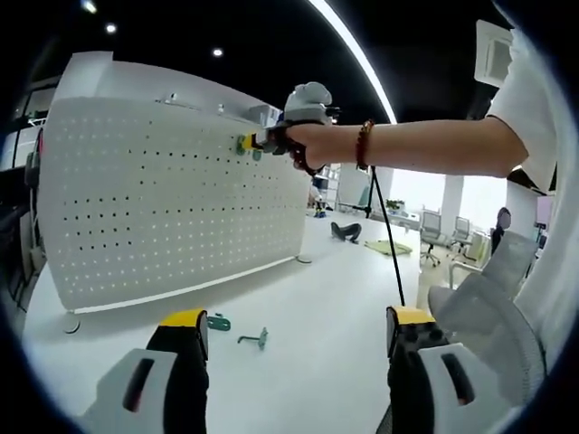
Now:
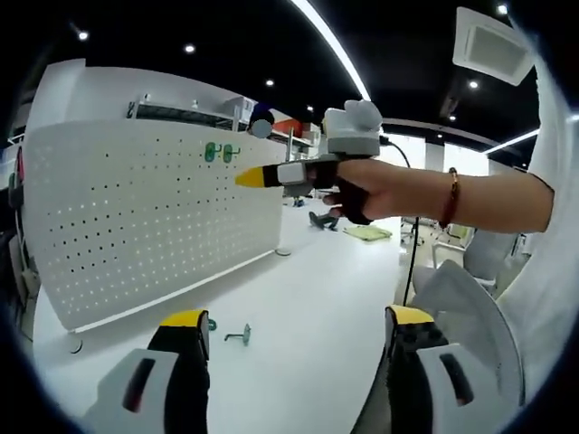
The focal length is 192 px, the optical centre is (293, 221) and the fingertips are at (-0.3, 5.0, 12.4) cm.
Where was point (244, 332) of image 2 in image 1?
[261, 336]
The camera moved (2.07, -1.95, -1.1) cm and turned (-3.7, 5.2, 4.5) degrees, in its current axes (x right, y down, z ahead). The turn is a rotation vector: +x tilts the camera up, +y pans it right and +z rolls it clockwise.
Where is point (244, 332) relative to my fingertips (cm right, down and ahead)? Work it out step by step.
In image 1: (261, 336)
Lens distortion: too large to triangulate
Estimated depth ≈ 27.5 cm
Right of the camera ≈ -8.2 cm
Down from the camera ≈ 18.6 cm
From the fingertips = (right, down, depth) − fingertips = (-8.2, 18.6, 27.5) − (-0.3, 5.0, 12.4) = (-7.9, 13.6, 15.1) cm
If I closed now, would that point be between the fingertips? no
